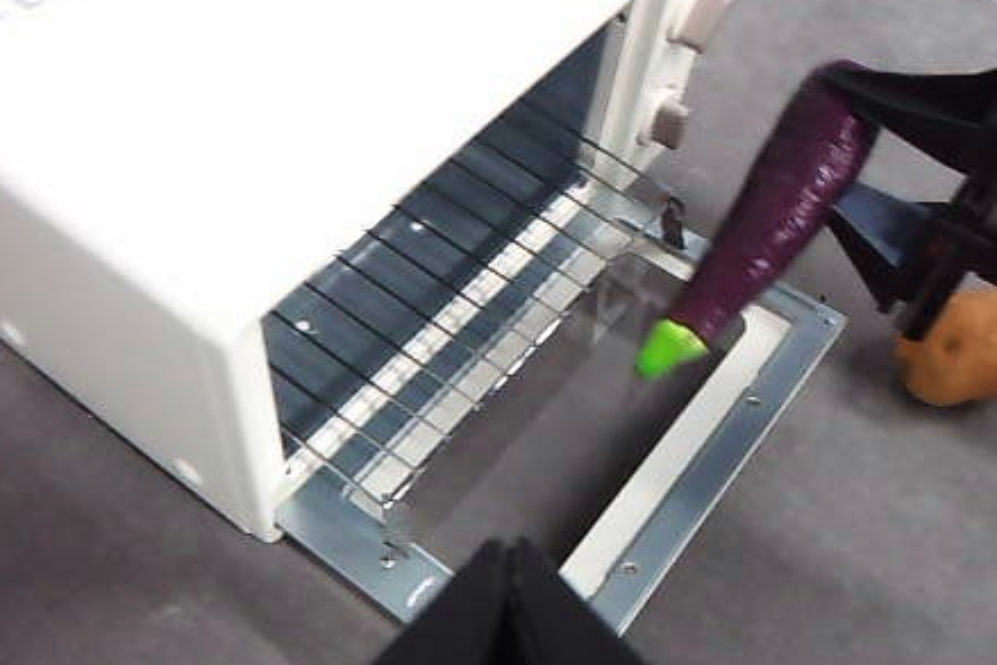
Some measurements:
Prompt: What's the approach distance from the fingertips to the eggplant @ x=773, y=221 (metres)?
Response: About 0.349 m.

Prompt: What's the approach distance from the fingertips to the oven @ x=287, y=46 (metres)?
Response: About 0.336 m.

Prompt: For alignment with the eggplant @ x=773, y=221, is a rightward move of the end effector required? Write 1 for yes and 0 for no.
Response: 1

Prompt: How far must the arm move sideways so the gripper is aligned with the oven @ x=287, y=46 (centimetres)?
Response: Left 9.0 cm.

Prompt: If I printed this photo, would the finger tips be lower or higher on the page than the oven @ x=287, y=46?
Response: Lower.

